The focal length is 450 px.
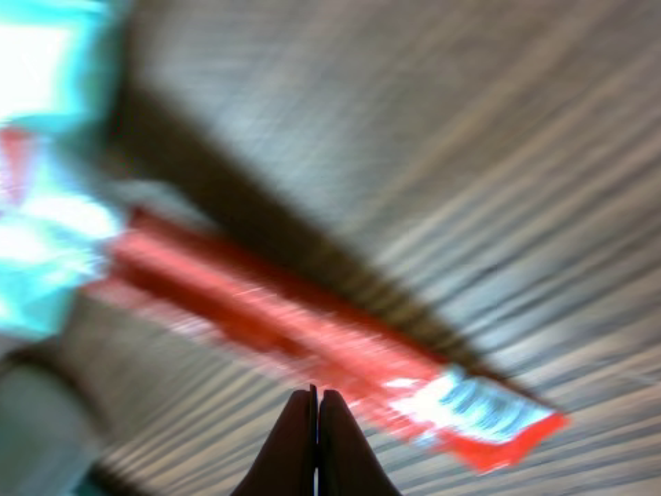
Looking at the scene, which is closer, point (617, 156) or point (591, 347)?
point (617, 156)

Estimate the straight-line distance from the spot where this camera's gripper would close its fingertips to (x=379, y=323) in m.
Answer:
0.03

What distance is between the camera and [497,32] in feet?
0.26

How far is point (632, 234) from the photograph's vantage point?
0.293 feet

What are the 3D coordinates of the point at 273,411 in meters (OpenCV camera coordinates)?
(-0.020, 0.058, 0.157)

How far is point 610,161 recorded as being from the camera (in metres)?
0.08

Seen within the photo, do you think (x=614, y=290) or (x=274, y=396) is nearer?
(x=614, y=290)

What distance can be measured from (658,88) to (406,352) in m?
0.07

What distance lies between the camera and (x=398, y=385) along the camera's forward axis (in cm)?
12.0

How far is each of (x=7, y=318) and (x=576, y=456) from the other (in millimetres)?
170

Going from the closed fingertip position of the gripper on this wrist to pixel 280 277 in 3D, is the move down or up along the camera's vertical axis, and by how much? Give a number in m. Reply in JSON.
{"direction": "up", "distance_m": 0.027}

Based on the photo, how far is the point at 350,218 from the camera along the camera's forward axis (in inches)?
4.19

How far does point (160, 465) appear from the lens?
20.8 cm

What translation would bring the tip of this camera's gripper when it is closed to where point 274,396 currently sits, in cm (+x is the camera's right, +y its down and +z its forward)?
(-1.6, 1.6, 5.7)

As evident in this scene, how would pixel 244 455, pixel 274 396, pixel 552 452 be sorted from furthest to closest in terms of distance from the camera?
1. pixel 244 455
2. pixel 274 396
3. pixel 552 452

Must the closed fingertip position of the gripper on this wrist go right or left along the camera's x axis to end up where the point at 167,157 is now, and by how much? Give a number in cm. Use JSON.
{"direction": "left", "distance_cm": 3.9}

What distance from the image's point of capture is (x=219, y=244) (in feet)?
0.37

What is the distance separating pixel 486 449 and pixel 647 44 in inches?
4.13

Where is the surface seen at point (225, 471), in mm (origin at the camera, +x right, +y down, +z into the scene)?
(-46, 97, 191)

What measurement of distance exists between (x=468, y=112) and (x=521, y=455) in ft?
0.32

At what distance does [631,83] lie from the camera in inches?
3.01

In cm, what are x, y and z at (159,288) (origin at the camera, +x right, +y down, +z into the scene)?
(-4.5, 1.1, 11.5)

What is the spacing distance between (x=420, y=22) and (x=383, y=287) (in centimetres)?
6.1

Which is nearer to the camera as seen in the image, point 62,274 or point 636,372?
point 636,372

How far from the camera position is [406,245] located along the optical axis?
0.11m

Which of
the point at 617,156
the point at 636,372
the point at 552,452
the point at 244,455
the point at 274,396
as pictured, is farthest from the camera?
the point at 244,455

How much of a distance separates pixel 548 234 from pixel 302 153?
0.183 ft
